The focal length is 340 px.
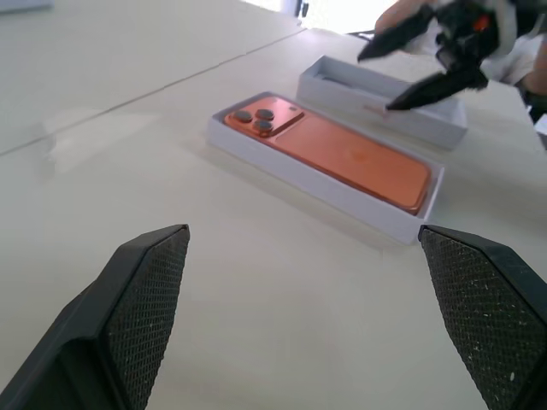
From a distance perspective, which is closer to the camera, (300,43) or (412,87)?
(412,87)

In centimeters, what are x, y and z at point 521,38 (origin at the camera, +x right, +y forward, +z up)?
(19.7, 26.5, 13.4)

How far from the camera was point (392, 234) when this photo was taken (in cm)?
22.8

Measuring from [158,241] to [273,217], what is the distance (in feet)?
0.465

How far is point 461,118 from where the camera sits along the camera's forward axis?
1.201 feet

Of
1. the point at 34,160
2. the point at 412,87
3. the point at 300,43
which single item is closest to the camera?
the point at 34,160

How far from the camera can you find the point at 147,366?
2.76 inches

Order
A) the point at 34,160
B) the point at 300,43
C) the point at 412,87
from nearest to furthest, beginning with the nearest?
1. the point at 34,160
2. the point at 412,87
3. the point at 300,43

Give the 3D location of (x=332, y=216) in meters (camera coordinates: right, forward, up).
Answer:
(0.040, 0.232, -0.007)

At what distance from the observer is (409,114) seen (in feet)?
1.129

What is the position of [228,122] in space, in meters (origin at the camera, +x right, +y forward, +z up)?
(-0.035, 0.259, 0.064)

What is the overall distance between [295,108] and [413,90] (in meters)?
0.119

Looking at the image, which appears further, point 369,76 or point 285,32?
point 285,32

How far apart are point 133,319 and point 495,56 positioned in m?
0.323

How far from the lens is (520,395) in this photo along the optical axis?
6.2 centimetres

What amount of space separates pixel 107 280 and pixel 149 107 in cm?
26.6

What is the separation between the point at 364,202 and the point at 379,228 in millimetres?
22

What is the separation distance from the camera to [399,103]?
1.092 ft

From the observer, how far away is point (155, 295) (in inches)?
2.96

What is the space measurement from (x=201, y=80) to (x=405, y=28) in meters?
0.207

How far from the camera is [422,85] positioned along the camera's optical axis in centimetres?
31.3

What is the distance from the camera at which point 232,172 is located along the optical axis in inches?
9.82
